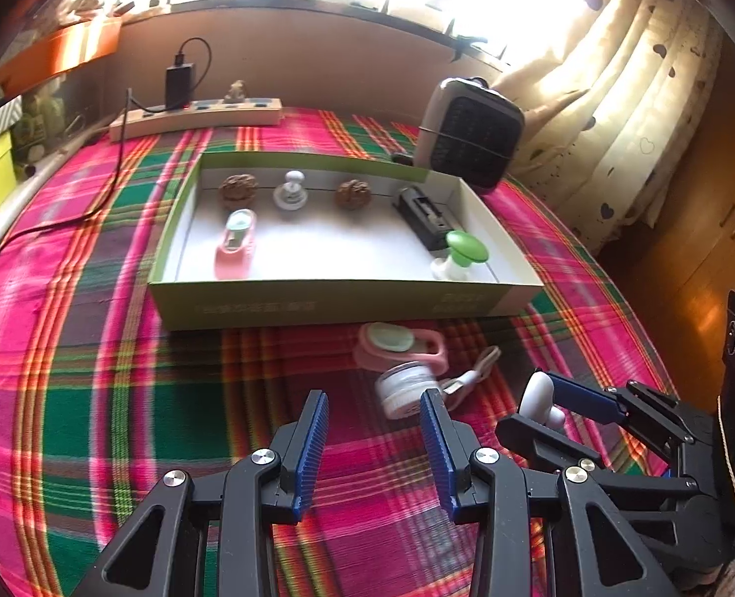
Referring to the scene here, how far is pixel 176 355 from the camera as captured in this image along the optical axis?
128 millimetres

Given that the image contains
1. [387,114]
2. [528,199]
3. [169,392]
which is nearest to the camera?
[169,392]

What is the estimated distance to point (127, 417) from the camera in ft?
0.327

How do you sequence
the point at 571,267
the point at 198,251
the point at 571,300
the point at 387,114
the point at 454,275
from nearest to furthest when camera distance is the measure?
the point at 198,251 → the point at 454,275 → the point at 571,300 → the point at 571,267 → the point at 387,114

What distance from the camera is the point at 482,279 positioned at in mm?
231

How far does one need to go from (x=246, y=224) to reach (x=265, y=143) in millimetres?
200

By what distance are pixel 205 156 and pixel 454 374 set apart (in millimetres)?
236

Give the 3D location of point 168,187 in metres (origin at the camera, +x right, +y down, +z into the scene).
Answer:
(-0.174, -0.101, 0.214)

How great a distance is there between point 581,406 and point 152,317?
24.4 cm

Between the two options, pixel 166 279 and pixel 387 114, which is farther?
pixel 387 114

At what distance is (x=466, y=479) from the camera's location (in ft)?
0.218

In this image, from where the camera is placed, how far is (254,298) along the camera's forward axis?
132 millimetres

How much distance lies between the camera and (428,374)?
13.3 cm

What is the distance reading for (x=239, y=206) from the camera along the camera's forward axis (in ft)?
0.643

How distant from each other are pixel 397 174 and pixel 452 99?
0.116m

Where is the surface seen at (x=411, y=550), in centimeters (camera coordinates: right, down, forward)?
(1.8, 10.7, 9.6)

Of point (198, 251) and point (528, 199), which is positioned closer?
point (198, 251)

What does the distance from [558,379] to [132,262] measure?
10.69 inches

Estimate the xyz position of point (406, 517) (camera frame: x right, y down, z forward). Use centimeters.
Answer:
(1.7, 9.5, 10.7)

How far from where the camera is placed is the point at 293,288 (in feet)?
0.437

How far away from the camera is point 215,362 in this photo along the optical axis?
132mm

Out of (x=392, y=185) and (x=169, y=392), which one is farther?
(x=392, y=185)
